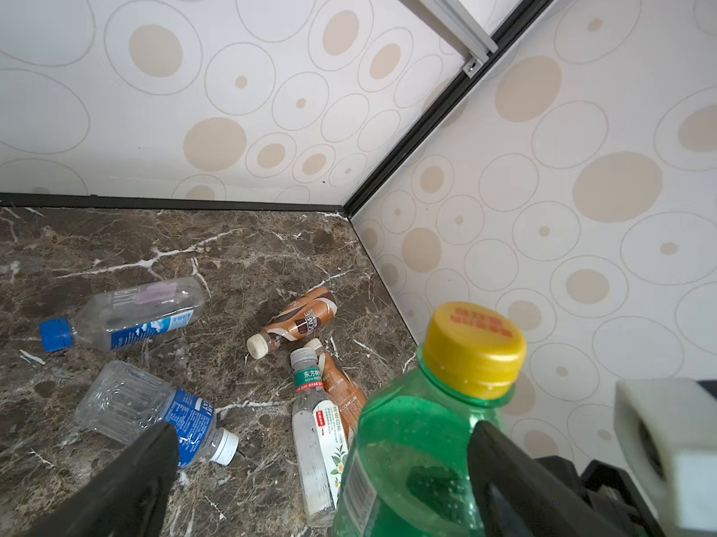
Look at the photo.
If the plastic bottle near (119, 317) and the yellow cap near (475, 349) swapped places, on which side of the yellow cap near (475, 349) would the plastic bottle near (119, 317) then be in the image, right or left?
Right
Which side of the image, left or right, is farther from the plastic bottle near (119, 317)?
Right
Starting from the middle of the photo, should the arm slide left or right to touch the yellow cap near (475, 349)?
Right
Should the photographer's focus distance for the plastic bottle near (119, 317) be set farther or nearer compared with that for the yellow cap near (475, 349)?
Farther
